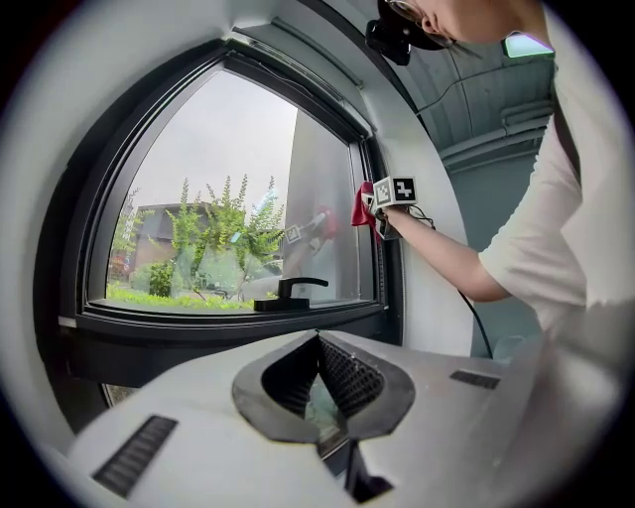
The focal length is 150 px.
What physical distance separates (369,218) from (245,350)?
1.476ft

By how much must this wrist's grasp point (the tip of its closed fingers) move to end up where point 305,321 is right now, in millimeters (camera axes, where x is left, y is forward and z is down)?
(26, 137, 64)

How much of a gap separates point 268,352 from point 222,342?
5.76 inches

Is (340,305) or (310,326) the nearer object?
(310,326)

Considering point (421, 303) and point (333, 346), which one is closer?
point (333, 346)

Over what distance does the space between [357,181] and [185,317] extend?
687 millimetres

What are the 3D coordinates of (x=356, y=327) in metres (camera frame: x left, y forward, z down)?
(-0.106, 0.356, 0.189)

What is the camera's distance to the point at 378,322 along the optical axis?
43.3 cm

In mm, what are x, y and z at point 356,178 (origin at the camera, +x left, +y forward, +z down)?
(-177, 592, -330)

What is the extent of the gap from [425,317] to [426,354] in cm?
48.3

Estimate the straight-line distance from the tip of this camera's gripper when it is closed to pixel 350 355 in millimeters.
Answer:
41

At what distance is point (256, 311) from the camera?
0.25 metres

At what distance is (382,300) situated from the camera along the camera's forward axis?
0.46 meters

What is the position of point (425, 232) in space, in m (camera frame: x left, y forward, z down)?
(-0.244, 0.289, -0.049)

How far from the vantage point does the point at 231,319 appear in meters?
0.20

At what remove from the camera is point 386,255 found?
50.2cm

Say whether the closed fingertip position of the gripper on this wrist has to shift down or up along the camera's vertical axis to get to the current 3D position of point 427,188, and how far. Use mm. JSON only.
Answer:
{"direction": "up", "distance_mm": 296}

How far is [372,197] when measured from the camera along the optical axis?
15.34 inches

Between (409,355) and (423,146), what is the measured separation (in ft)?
2.40

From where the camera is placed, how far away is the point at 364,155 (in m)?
0.58

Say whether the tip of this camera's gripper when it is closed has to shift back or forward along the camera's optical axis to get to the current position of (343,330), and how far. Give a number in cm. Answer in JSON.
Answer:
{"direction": "forward", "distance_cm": 21.2}

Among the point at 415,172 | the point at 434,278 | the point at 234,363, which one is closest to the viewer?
the point at 234,363

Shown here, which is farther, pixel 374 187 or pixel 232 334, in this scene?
pixel 374 187

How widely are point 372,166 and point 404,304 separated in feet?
1.86

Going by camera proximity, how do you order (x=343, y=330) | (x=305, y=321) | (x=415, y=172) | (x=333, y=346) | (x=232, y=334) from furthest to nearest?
1. (x=415, y=172)
2. (x=343, y=330)
3. (x=305, y=321)
4. (x=232, y=334)
5. (x=333, y=346)

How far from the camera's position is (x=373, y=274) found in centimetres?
49.2

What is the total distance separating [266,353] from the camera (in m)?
0.07
